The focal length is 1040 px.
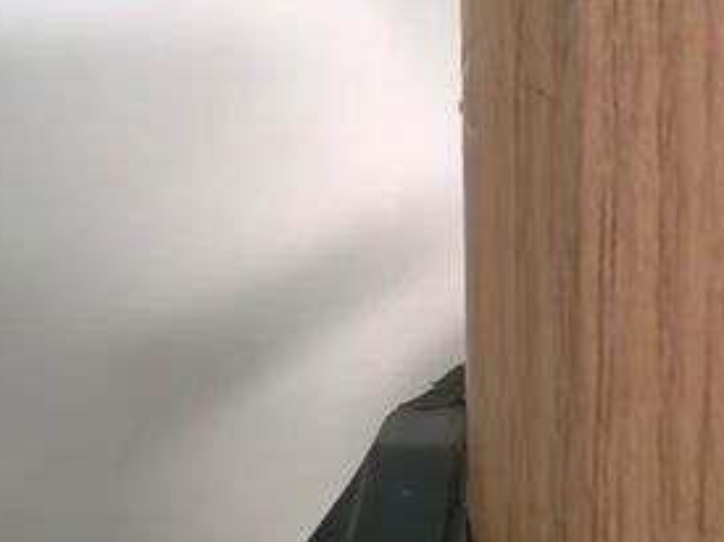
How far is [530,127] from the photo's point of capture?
69 millimetres

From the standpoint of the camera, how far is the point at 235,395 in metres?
0.264

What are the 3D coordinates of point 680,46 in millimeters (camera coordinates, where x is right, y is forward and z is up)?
(21, 66, 15)

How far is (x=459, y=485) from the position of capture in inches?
2.94

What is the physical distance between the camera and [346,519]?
0.236 feet

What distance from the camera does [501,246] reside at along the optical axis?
70 mm

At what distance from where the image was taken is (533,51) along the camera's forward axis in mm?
69

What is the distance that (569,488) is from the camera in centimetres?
6.4

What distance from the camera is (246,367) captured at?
27.4cm

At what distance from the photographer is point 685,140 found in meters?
0.065

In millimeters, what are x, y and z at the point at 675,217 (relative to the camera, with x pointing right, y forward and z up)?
(20, 65, 4)

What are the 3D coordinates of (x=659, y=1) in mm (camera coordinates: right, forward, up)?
(20, 67, 18)

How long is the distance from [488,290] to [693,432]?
17 mm
